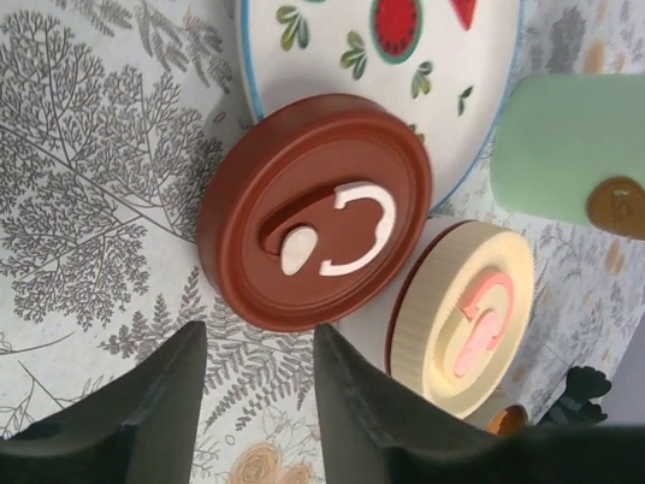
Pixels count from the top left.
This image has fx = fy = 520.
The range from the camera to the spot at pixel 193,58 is 0.205 metres.
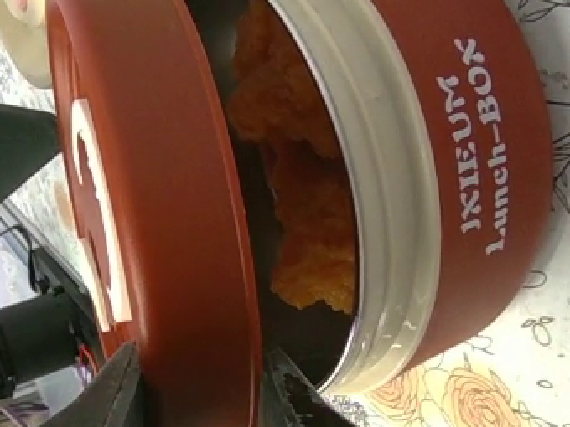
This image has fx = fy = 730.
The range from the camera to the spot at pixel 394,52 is 0.136 metres.
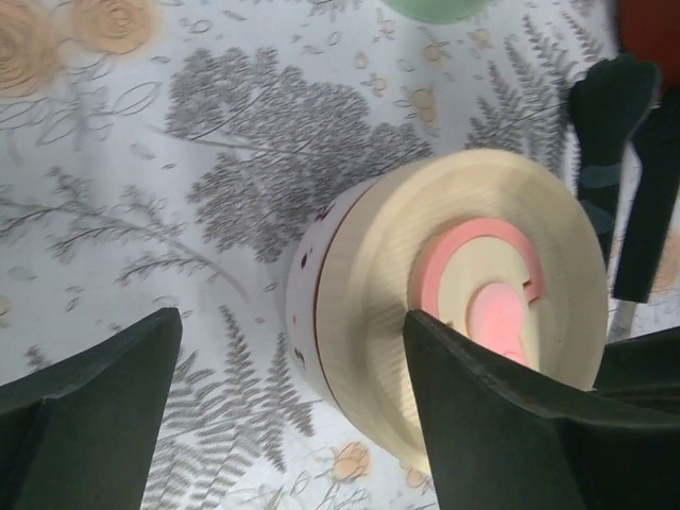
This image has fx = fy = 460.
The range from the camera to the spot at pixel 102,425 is 0.086 metres.
